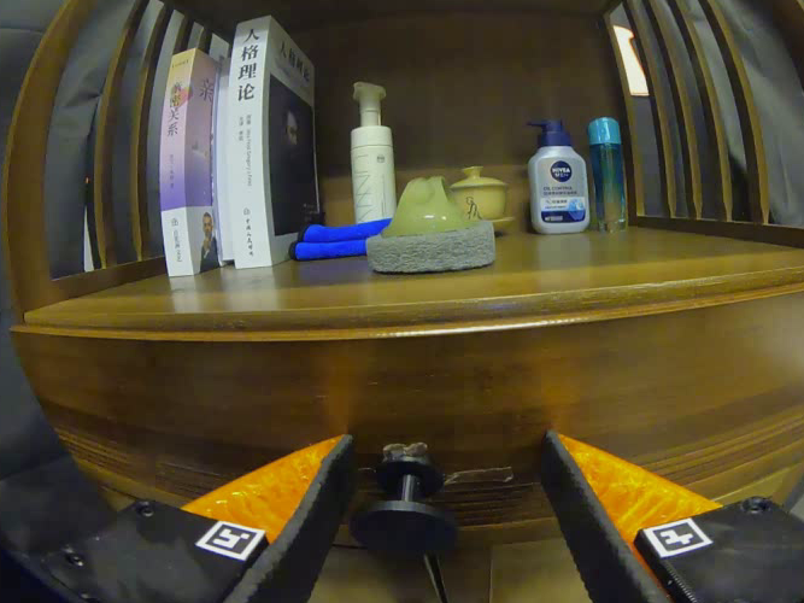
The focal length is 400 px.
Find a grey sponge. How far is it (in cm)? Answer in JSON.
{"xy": [452, 250], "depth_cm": 20.7}
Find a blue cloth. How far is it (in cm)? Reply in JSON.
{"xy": [351, 232], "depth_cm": 31.5}
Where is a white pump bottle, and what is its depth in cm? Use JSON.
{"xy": [373, 169], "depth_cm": 36.1}
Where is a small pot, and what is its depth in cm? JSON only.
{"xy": [479, 193], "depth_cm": 37.9}
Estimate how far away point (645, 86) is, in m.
0.384
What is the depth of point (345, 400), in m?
0.133
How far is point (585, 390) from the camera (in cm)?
13.5
